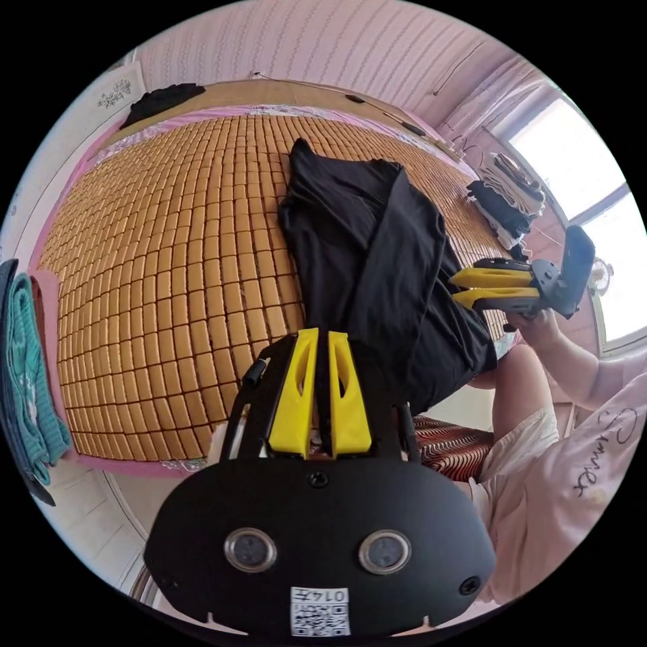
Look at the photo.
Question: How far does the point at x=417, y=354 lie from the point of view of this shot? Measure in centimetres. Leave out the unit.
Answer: 32.1

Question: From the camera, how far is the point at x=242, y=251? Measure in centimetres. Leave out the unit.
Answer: 27.3

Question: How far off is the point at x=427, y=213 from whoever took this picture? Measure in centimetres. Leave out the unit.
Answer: 42.2

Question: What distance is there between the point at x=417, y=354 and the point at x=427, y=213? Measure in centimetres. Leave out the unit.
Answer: 39.6

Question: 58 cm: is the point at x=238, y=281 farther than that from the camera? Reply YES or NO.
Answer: NO

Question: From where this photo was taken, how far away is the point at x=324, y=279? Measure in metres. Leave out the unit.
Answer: 0.292

